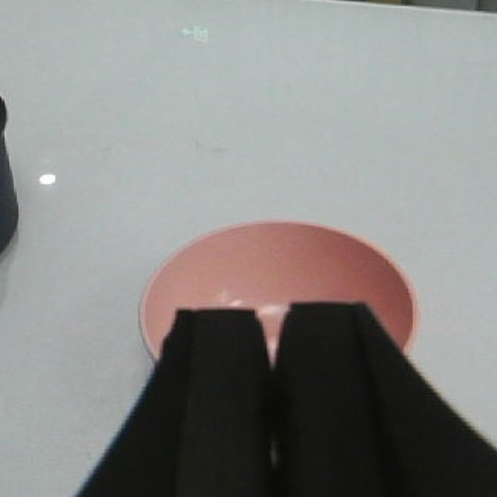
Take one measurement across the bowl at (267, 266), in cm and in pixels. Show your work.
Physical span ≈ 13.1 cm
Opposite edges: (146, 289), (411, 289)
Span in pixels = 411 - 146 = 265 px
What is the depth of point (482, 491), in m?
0.07
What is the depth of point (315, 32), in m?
0.84
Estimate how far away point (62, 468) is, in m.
0.35
